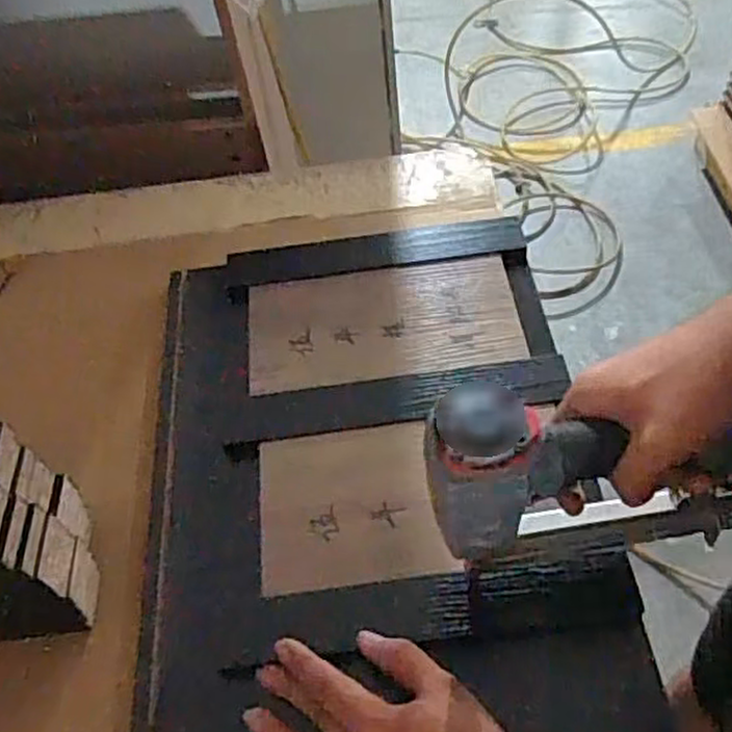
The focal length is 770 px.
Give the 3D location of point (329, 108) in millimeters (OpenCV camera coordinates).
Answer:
(-73, -510, 1497)

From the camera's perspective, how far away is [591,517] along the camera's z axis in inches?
20.86

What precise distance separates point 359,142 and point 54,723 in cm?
124.9

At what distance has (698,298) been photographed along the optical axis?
1.778 metres

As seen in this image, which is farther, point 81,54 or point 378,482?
point 81,54

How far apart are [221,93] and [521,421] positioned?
2.556ft

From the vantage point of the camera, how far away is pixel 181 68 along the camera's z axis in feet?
3.659

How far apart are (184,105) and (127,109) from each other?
0.077 m

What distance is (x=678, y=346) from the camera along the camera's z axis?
43.3cm

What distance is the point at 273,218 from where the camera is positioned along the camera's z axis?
84.7 centimetres

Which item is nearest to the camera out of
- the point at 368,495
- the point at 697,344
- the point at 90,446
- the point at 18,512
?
the point at 697,344

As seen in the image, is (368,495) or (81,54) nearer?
(368,495)

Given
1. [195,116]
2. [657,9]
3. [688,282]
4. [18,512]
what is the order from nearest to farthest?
[18,512] < [195,116] < [688,282] < [657,9]

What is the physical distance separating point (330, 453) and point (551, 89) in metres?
1.927

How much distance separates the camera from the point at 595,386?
1.502 feet

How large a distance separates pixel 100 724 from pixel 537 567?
0.343 m

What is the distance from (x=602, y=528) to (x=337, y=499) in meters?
0.204

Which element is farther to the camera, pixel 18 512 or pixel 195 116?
pixel 195 116

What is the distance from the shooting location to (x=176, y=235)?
0.857m

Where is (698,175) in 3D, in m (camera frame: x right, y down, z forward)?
(0.887, -0.510, 2.008)

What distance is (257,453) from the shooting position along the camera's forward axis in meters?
0.652

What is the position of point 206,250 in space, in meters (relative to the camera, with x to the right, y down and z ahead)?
(-0.171, -0.125, 0.825)

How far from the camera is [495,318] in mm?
709
